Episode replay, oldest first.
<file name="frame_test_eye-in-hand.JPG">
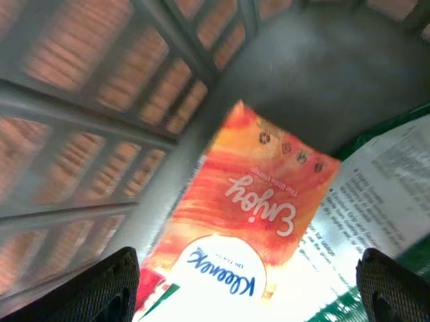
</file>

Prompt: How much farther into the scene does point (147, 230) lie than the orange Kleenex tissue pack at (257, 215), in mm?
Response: 38 mm.

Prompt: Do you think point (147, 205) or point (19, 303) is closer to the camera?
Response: Point (19, 303).

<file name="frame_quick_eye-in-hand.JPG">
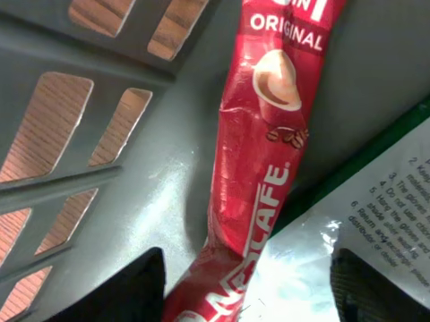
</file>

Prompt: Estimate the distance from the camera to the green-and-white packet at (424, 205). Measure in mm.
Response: 81 mm.

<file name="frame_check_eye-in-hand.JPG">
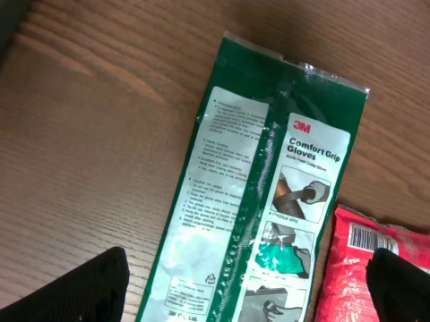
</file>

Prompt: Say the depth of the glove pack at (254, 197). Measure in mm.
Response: 237 mm.

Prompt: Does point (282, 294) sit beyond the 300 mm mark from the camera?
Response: No.

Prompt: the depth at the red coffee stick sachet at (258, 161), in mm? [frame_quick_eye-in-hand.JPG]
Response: 79 mm.

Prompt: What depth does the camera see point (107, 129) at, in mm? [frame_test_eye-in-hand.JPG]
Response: 94 mm.

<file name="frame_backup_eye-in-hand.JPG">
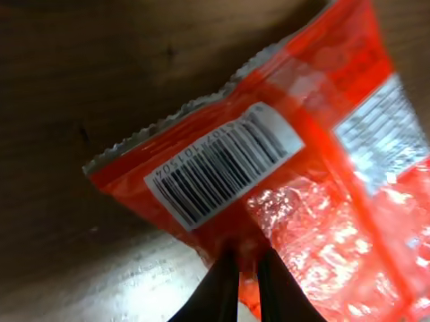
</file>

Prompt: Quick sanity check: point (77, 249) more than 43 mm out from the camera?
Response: Yes.

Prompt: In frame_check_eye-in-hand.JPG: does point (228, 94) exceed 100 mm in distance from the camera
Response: Yes.

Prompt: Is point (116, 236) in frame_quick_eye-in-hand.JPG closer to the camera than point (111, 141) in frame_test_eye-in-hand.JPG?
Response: No.

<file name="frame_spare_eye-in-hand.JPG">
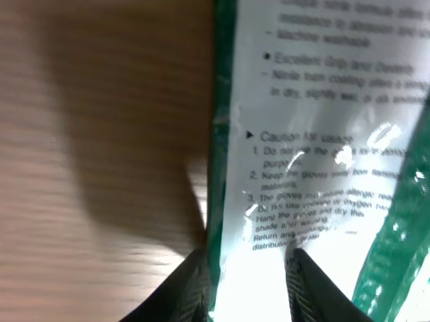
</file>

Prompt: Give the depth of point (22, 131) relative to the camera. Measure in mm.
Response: 77 mm.

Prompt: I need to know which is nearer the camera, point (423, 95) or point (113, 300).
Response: Point (423, 95).

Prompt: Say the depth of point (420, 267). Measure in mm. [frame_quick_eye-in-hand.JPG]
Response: 84 mm.

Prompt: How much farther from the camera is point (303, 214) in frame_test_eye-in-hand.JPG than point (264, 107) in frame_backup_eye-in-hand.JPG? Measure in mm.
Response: 32 mm.

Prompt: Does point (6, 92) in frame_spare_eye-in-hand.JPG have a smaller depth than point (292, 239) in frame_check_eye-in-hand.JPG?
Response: Yes.

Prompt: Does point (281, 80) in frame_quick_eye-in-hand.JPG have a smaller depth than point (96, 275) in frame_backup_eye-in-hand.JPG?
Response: Yes.

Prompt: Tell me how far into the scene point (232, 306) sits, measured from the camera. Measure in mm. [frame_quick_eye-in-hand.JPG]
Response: 83 mm.

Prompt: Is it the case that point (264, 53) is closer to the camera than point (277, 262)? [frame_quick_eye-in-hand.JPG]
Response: Yes.

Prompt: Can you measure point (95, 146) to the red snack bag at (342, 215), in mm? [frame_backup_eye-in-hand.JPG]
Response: 84 mm.

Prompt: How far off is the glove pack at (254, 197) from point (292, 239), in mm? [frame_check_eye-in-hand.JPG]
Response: 48 mm.

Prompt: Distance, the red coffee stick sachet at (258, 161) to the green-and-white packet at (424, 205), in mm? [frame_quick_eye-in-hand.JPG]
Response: 53 mm.

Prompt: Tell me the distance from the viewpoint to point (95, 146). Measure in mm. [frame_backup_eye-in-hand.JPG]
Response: 98 mm.

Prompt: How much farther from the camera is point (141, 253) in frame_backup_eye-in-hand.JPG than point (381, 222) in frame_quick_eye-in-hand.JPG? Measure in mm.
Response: 23 mm.

